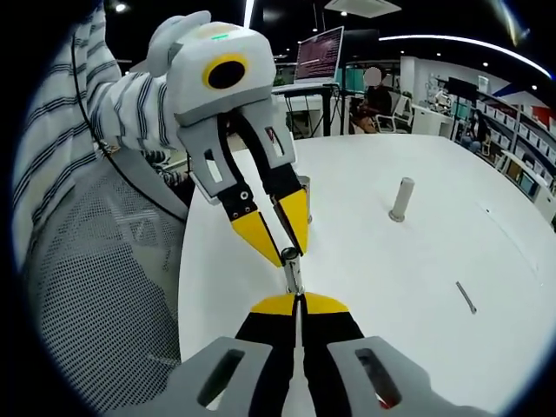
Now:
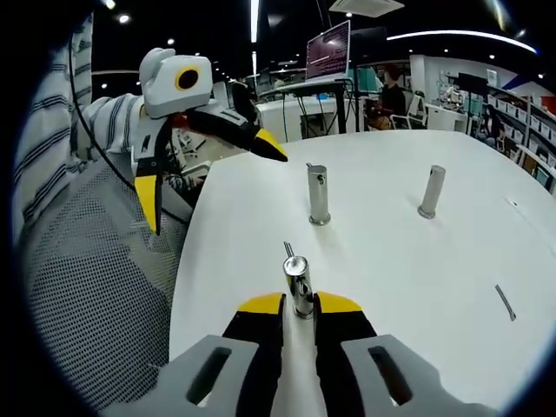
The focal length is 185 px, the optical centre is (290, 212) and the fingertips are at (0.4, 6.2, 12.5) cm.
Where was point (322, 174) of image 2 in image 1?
[306, 184]
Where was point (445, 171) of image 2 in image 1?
[414, 183]
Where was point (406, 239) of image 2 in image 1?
[376, 239]
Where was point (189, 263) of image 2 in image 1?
[189, 260]
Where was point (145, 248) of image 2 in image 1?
[142, 244]
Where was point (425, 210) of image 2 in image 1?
[395, 214]
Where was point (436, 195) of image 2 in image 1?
[405, 203]
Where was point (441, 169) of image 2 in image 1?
[411, 181]
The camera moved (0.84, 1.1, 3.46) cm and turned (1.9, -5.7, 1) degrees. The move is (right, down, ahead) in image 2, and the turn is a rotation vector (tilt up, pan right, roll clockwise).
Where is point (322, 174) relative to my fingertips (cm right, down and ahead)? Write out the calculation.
Same point in image 1: (306, 184)
Lens distortion: too large to triangulate
Depth ≈ 17.1 cm
Right of the camera ≈ 3.1 cm
Down from the camera ≈ -3.7 cm
Offset = (right, down, depth) - fingertips = (3.1, -3.7, 17.1) - (0.4, 6.2, 12.5) = (2.7, -9.9, 4.6) cm
If I closed now, would that point be between the fingertips? no
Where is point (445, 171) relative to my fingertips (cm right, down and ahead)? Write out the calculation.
Same point in image 1: (414, 183)
Lens distortion: too large to triangulate
Depth ≈ 14.9 cm
Right of the camera ≈ 17.4 cm
Down from the camera ≈ -4.6 cm
Offset = (right, down, depth) - fingertips = (17.4, -4.6, 14.9) - (0.4, 6.2, 12.5) = (17.0, -10.8, 2.4) cm
If I closed now, would that point be between the fingertips? no
